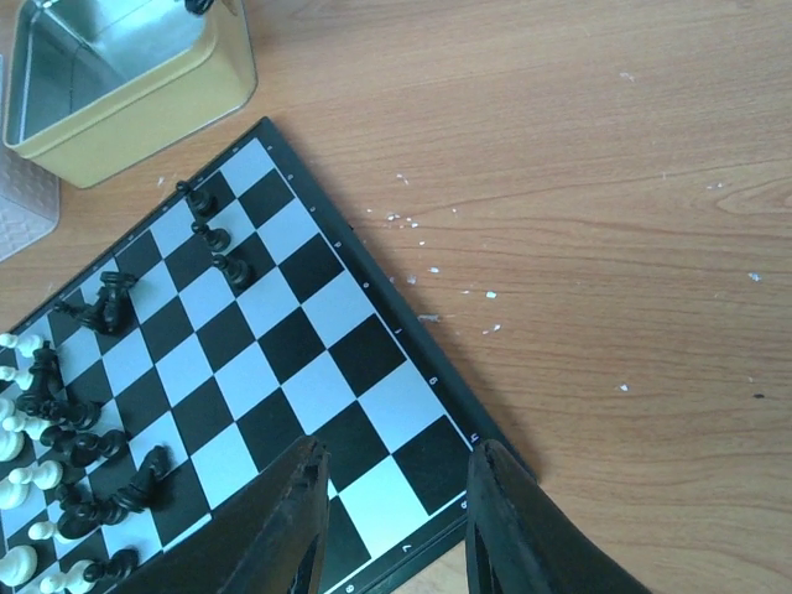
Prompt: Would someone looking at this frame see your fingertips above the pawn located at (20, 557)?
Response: yes

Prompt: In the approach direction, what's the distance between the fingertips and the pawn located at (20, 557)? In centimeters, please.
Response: 9.3 cm

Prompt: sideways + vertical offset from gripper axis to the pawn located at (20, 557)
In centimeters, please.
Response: left by 20.7 cm, then down by 17.5 cm

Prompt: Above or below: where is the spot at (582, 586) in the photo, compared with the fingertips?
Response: below

